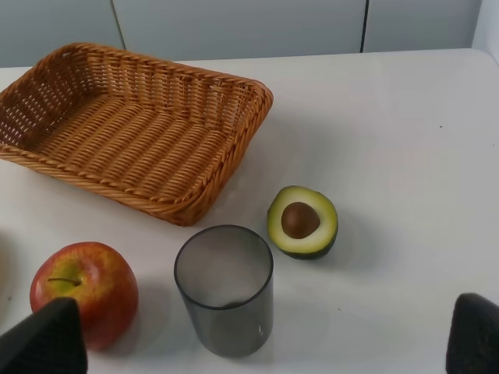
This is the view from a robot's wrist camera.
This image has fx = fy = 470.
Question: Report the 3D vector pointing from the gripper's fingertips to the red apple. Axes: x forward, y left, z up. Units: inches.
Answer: 9.3, 5.0, -1.7

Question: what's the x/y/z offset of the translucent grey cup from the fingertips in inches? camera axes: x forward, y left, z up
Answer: 11.1, 0.9, -2.0

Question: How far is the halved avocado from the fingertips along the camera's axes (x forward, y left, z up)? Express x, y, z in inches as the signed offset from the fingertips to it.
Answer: 11.6, -1.8, 0.1

